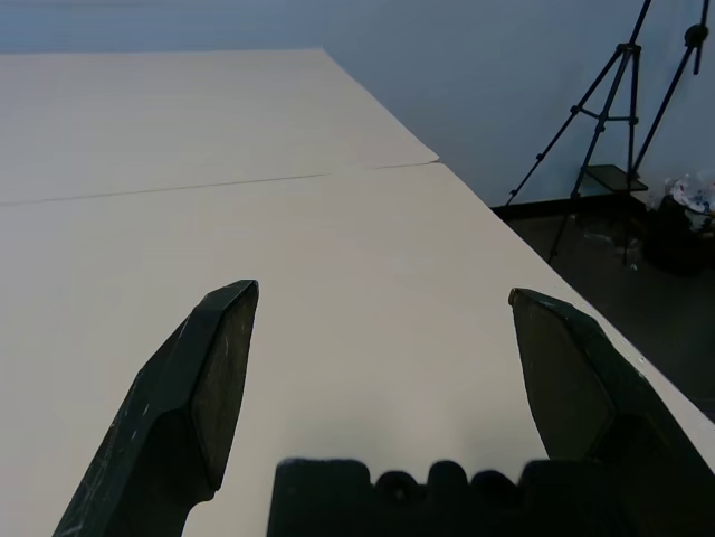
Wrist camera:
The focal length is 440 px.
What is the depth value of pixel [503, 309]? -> Looks like 25.7 centimetres.
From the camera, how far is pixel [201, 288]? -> Maybe 27.9 centimetres.
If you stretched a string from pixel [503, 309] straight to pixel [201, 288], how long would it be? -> My estimate is 18.6 centimetres.
